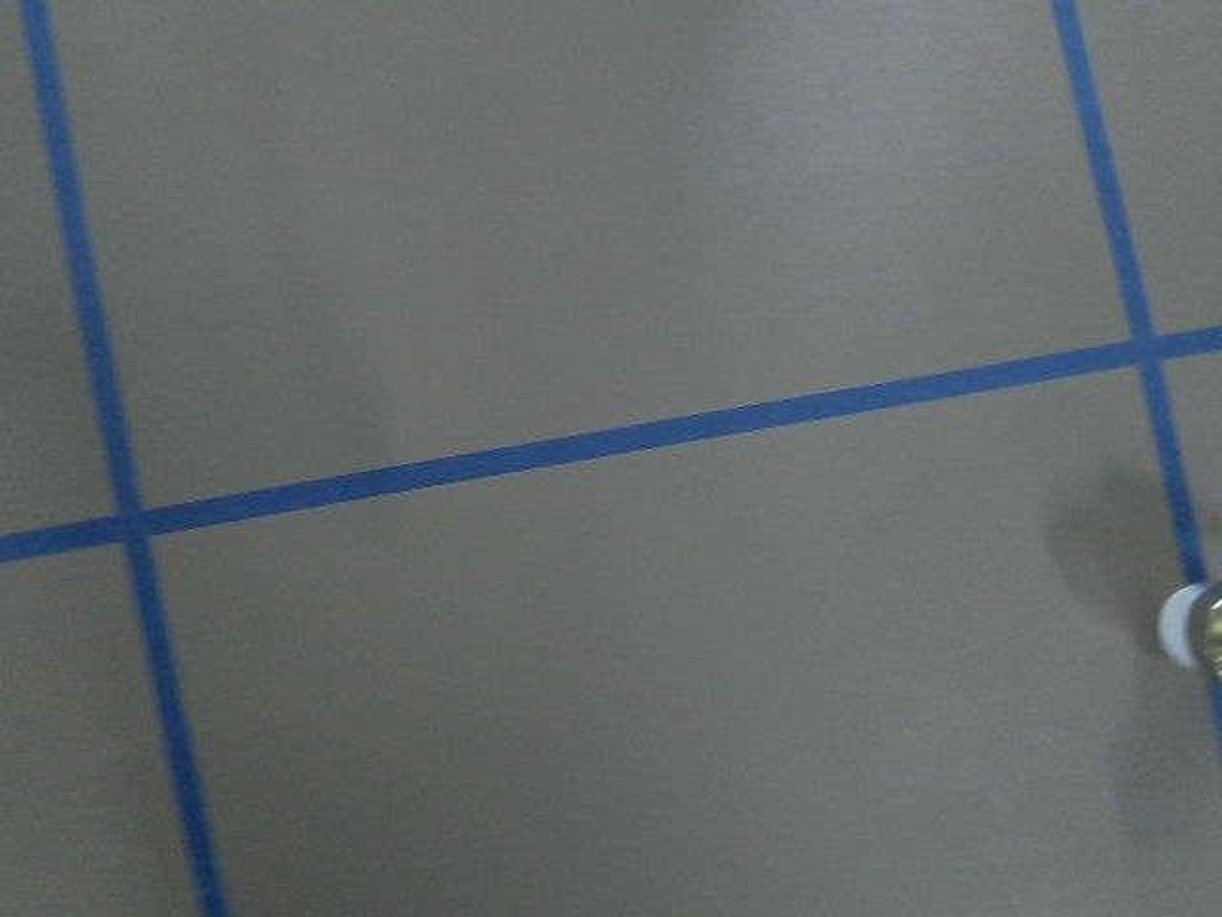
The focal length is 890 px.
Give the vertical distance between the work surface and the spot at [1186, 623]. 0.019 m
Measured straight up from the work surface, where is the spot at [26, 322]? 0.000 m
